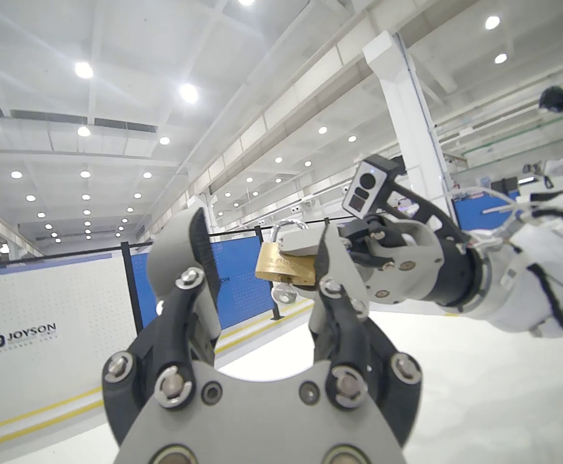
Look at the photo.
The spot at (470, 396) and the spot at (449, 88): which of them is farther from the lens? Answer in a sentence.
It would be the spot at (449, 88).
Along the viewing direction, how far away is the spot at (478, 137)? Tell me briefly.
5.95 metres.
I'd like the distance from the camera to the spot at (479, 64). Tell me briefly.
Maybe 5.51 metres.
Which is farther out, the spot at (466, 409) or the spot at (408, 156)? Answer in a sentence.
The spot at (408, 156) is further away.
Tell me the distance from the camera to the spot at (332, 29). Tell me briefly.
Estimated at 5.85 metres.
